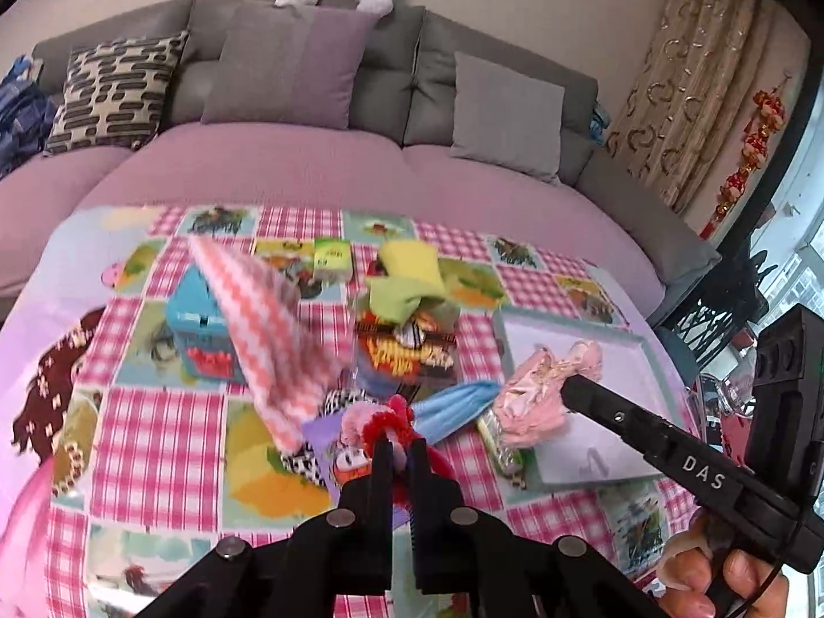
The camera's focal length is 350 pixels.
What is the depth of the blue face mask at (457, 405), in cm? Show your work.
Actual size ≈ 3.3 cm
Opposite edges: (449, 387), (465, 423)
Size in the image = sqrt((465 - 449)^2 + (423 - 387)^2) = 39 px
Depth = focal length * actual size / size in the image = 350 * 3.3 / 39 = 29.6 cm
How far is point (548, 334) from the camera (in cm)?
45.9
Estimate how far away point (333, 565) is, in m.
0.067
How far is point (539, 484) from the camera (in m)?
0.297
